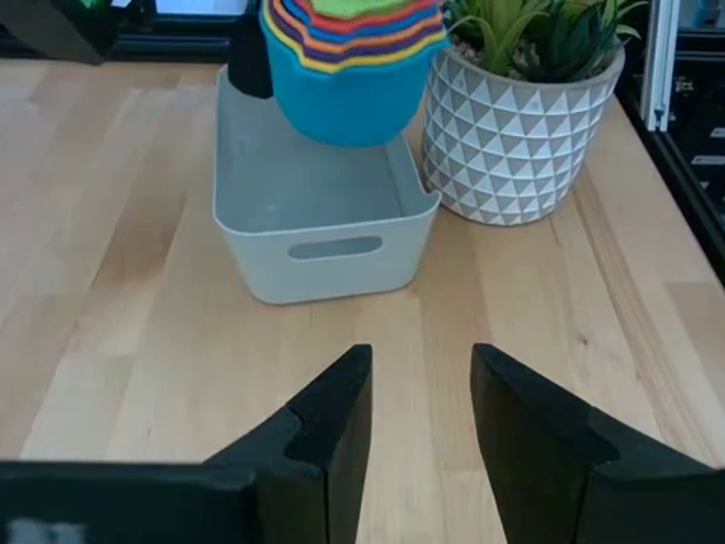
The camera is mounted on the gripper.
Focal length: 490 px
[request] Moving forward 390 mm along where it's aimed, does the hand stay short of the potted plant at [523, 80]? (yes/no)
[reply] No.
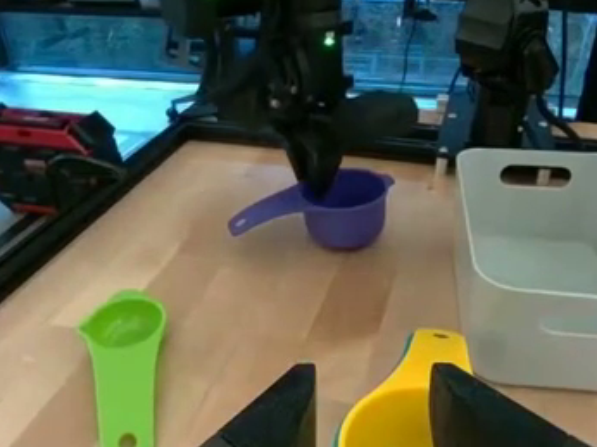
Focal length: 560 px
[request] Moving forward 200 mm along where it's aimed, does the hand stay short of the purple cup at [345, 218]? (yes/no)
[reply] Yes.
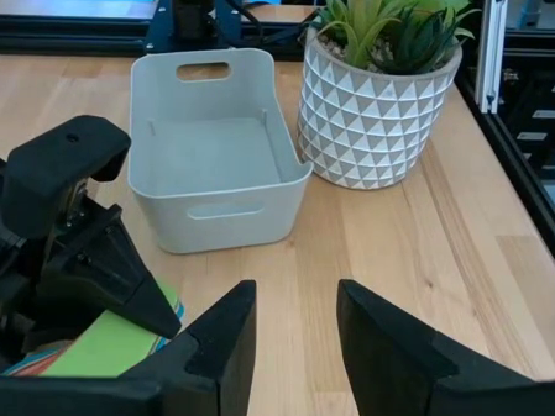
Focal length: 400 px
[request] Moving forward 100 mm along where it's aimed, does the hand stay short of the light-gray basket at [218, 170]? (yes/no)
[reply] Yes.
